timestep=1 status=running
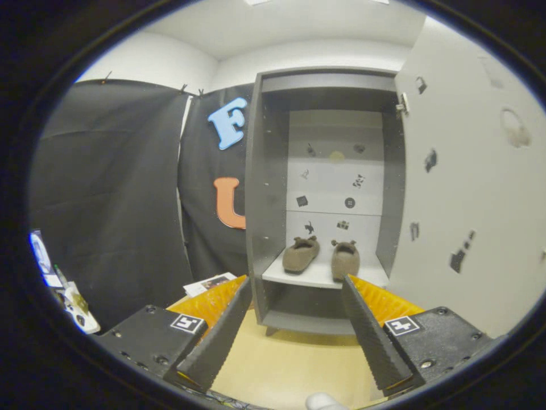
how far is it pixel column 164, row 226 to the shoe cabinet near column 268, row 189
30.8 inches
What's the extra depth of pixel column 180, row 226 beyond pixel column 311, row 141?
16.1 inches
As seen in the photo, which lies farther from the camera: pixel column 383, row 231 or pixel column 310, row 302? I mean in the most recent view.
pixel column 310, row 302
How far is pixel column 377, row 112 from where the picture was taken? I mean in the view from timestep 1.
20.1 inches
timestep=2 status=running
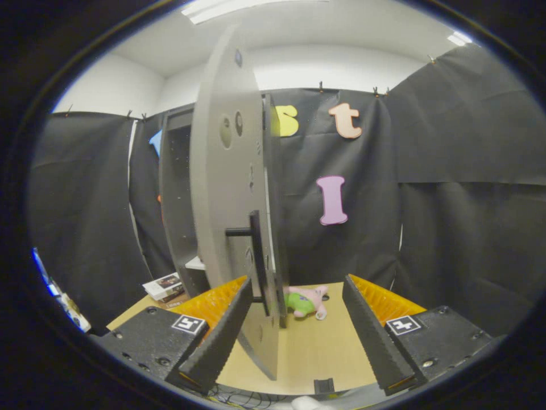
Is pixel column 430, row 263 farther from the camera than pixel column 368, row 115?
no
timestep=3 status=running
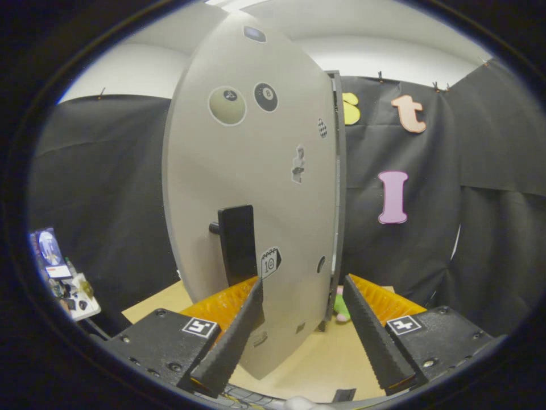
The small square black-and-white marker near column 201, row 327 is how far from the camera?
2.8 inches
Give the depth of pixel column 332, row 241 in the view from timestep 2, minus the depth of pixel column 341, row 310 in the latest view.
17.6 inches
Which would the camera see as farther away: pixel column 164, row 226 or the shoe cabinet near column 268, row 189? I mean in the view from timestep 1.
pixel column 164, row 226
